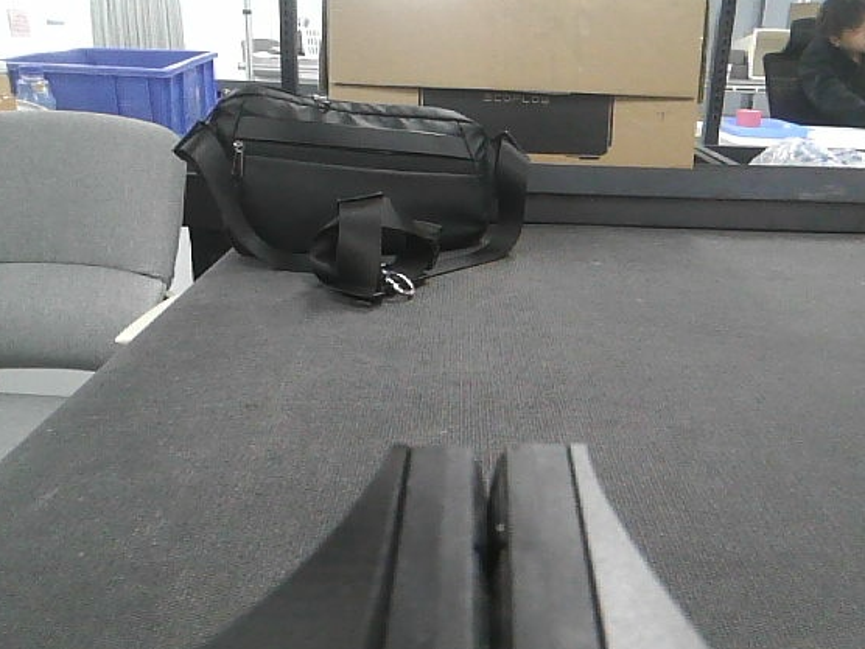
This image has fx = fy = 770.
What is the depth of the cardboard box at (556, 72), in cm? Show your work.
True size ≈ 45.1 cm
Opposite edges: (322, 63), (698, 78)
Apparent size = √((698 - 322)² + (78 - 63)²) = 376 px
Depth = focal length × true size / apparent size = 770 × 45.1 / 376 = 92.4 cm
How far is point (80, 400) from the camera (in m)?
0.50
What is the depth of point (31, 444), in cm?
45.5
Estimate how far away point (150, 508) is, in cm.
39.3
